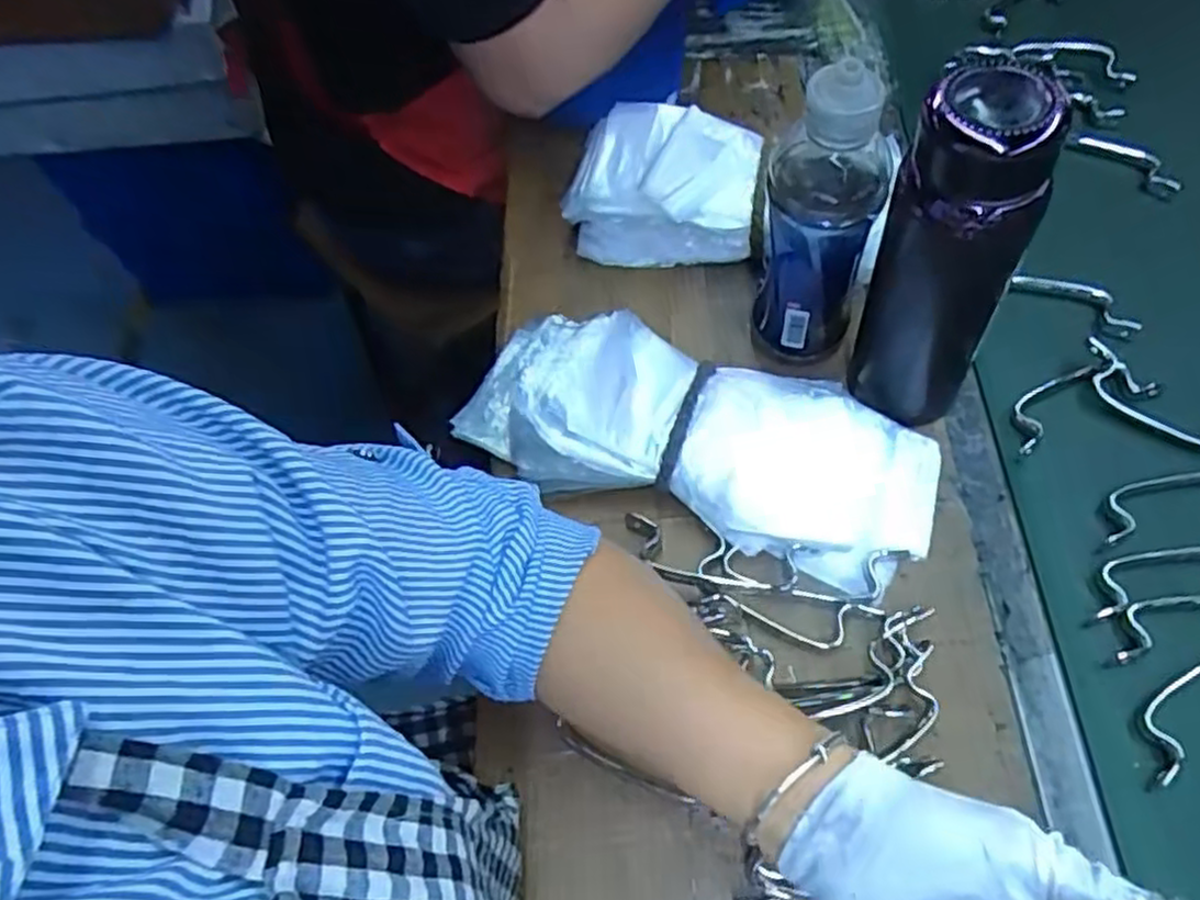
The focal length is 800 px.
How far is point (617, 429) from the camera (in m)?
0.500
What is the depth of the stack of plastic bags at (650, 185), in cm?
61.8
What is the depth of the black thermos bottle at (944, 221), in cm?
47.1
